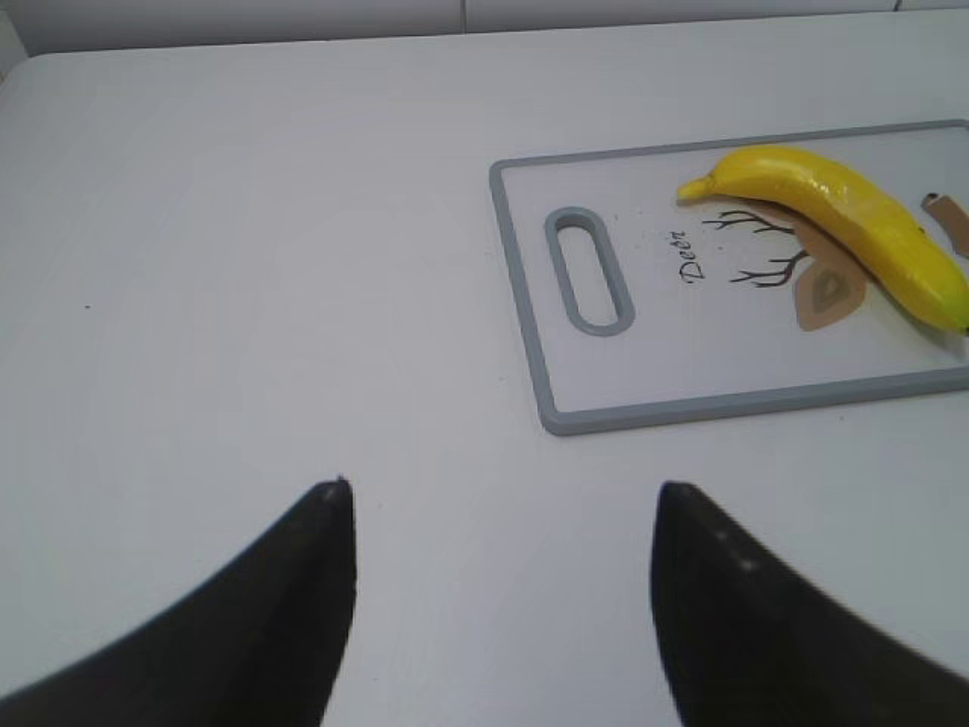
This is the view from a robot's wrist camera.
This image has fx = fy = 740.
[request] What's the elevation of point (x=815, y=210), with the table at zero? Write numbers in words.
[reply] twenty-two millimetres
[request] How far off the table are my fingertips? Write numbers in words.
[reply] two hundred twenty-four millimetres
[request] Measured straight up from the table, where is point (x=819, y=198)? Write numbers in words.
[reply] thirty millimetres
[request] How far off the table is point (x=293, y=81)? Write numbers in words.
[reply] zero millimetres
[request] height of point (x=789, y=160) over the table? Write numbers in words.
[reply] thirty-seven millimetres
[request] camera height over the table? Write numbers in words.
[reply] three hundred thirty-eight millimetres
